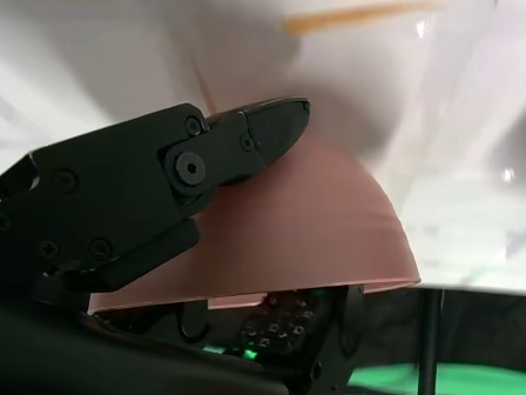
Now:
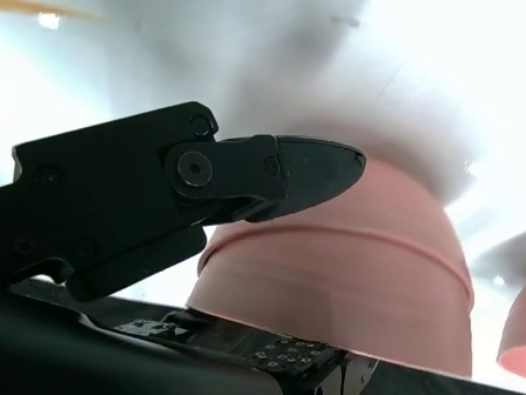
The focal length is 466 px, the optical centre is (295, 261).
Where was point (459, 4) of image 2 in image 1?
out of view
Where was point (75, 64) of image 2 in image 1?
[378, 67]
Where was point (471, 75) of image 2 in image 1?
out of view
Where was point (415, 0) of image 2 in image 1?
out of view
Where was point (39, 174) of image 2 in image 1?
on the gripper
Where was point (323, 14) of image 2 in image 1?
out of view
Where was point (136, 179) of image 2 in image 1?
on the gripper
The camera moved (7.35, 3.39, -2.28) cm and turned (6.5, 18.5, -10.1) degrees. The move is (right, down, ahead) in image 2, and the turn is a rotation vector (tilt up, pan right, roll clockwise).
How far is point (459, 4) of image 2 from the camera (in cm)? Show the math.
Same point in image 1: out of view, so can't triangulate
Depth: about 13.6 cm
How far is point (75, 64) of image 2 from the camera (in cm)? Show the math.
Same point in image 1: (378, 67)
Lens distortion: small
Without the rotation = (378, 67) rotated by (-6.5, -18.5, 10.1) degrees = (253, 132)
Parallax in x = 253 - 75 = 178 px
Pixels from centre = 253 - 295 = -42 px
Depth = (focal length * move right - pixels from centre * move ahead) / parallax = (466 * 7.35 - (-42) * (-2.28)) / 178 = (3425.1 - 95.76) / 178 = 3329.34 / 178 = 18.7 cm
